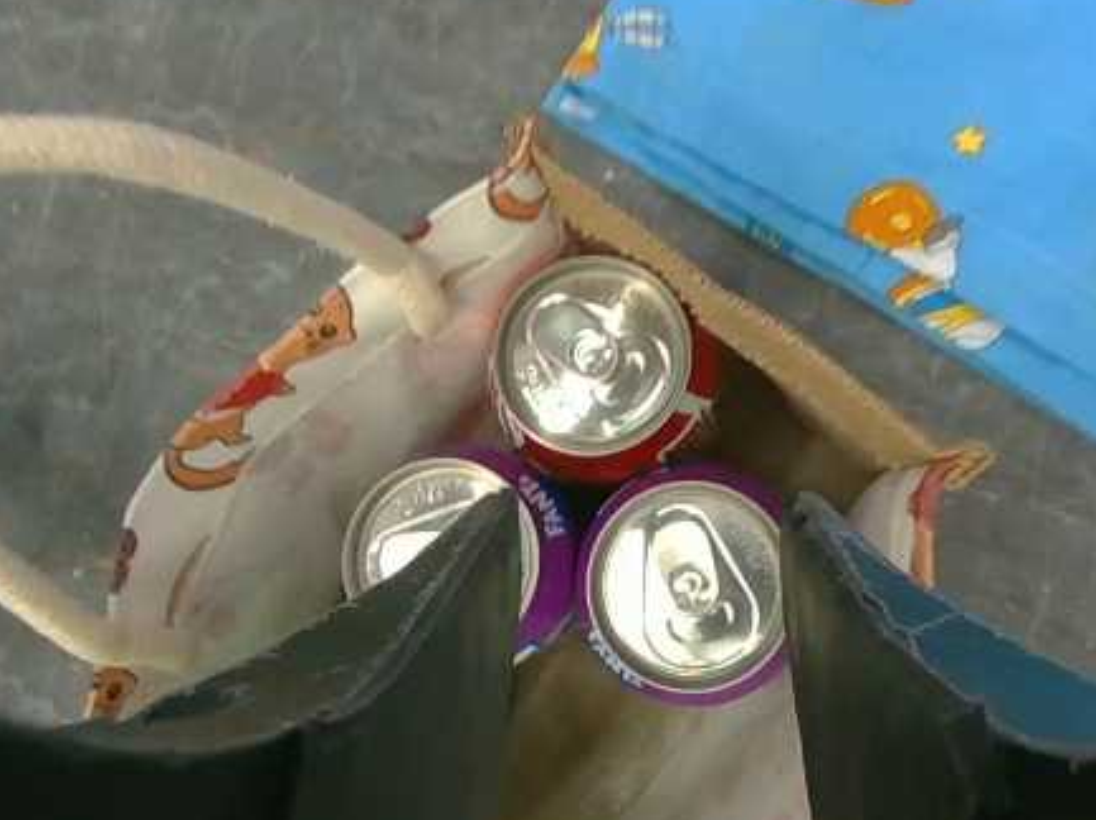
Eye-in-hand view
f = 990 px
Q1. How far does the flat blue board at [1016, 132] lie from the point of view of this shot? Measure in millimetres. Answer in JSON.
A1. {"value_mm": 365}

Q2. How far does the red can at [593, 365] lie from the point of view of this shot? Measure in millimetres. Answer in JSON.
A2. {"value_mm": 261}

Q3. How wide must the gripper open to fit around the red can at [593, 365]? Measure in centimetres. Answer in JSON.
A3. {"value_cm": 5.5}

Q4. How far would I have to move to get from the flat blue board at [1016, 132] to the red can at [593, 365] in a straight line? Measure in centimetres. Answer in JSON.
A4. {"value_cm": 20.4}

